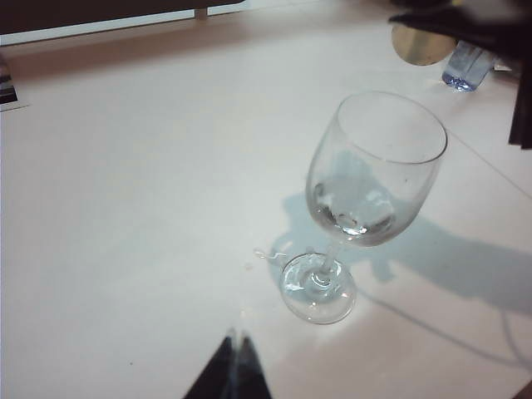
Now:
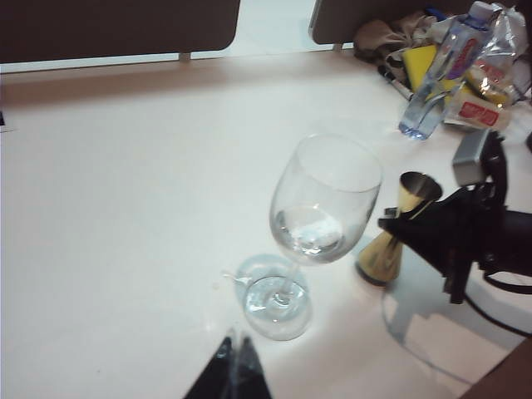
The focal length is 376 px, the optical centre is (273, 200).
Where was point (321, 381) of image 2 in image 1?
[367, 368]
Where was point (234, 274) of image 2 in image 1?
[268, 253]
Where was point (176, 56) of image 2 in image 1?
[192, 13]
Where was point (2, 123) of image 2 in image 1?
[15, 98]
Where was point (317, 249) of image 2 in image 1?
[363, 229]
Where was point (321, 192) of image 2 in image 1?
[370, 163]
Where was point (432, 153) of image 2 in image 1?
[484, 105]
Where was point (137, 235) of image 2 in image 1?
[161, 213]
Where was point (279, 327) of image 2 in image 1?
[319, 309]
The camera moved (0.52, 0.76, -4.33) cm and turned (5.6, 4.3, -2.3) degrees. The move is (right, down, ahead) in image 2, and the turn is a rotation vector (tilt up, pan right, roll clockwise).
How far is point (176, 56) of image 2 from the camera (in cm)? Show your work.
Same point in image 1: (192, 13)
Lens distortion: small
Without the rotation = (192, 13) rotated by (-5.6, -4.3, 2.3) degrees = (173, 50)
Parallax in y = 50 - 56 = -6 px, too small to triangulate
Depth by eye ~ 74.4 cm
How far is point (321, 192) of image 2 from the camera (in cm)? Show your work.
Same point in image 1: (370, 163)
Lens distortion: small
Without the rotation = (370, 163) rotated by (-5.6, -4.3, 2.3) degrees = (341, 203)
Parallax in x = 341 - 321 = 20 px
Pixels from centre = 341 - 273 = 68 px
Depth = (focal length * move right - pixels from centre * move ahead) / parallax = (376 * 0.52 - 68 * (-4.33)) / 20 = (195.52 - (-294.44)) / 20 = 489.96 / 20 = 24.5 cm
